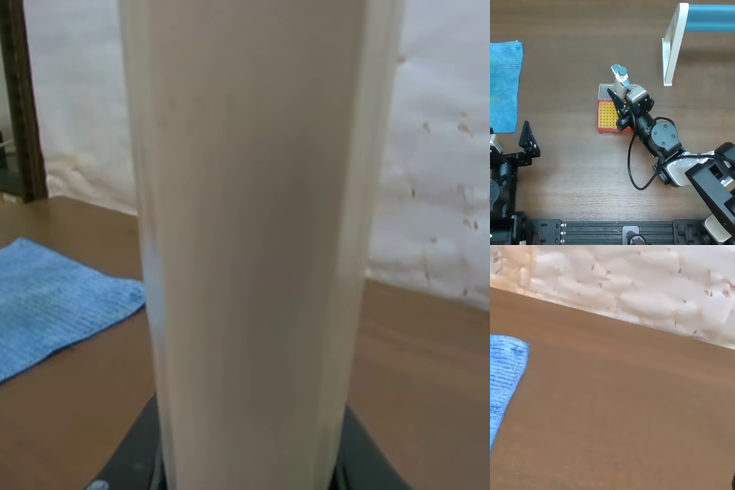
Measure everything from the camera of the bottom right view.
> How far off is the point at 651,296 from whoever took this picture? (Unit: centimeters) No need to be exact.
61
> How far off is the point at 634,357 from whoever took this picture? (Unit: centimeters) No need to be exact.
53
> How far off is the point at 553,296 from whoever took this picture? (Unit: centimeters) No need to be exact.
60
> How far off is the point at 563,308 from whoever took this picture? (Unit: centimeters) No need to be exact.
60
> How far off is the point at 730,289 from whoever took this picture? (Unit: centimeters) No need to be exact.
62
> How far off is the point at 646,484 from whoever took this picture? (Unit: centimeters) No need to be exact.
33
